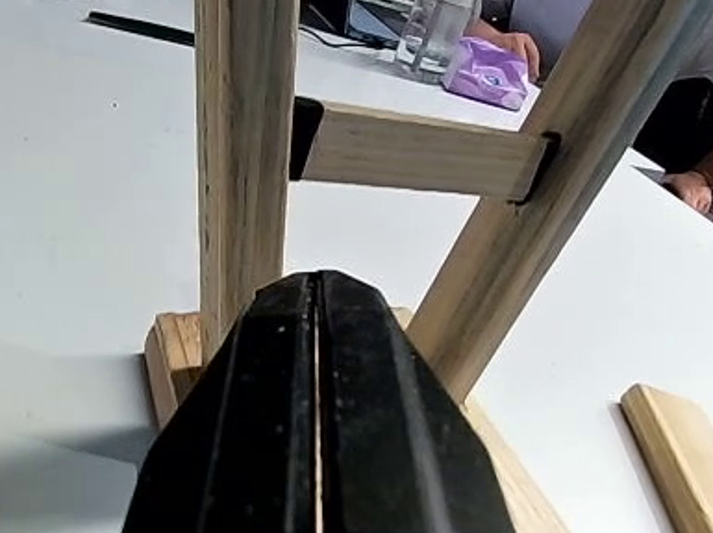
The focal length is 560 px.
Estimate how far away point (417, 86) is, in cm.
76.2
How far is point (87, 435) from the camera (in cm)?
19.8
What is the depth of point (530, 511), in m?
0.21
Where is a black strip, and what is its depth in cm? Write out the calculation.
Pixel: (308, 111)
Opposite edges: (303, 177), (309, 98)
Span in pixels = sqrt((309 - 303)^2 + (177 - 98)^2) = 79 px
True span: about 2.3 cm
Distance = focal length * true span / span in pixels = 560 * 2.3 / 79 = 16.3 cm
